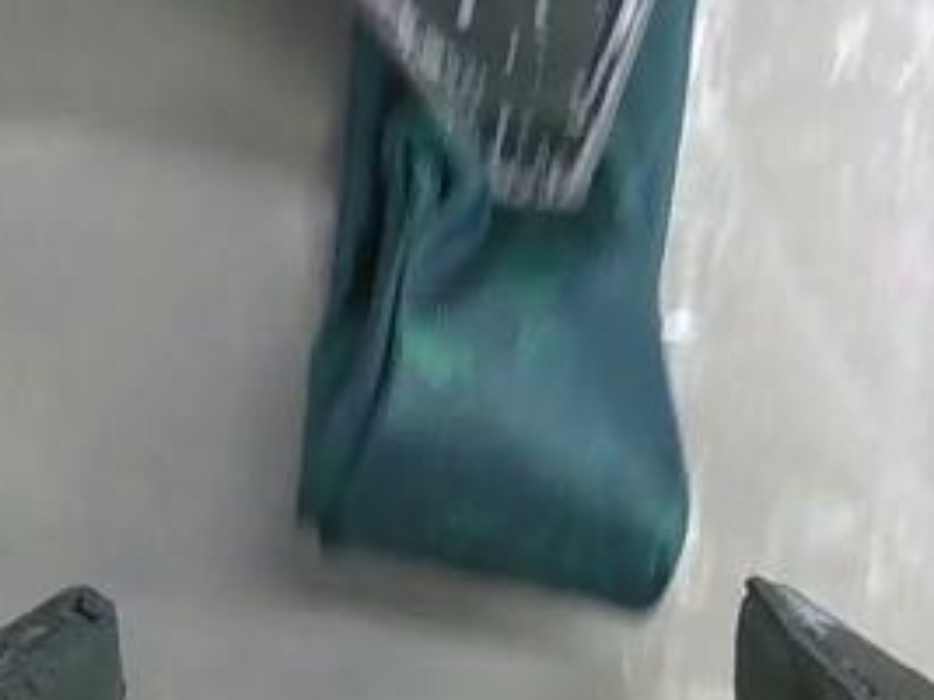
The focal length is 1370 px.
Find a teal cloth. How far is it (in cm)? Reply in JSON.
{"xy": [491, 428], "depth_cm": 14.8}
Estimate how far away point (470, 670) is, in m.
0.177
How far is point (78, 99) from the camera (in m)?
0.175
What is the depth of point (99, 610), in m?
0.144
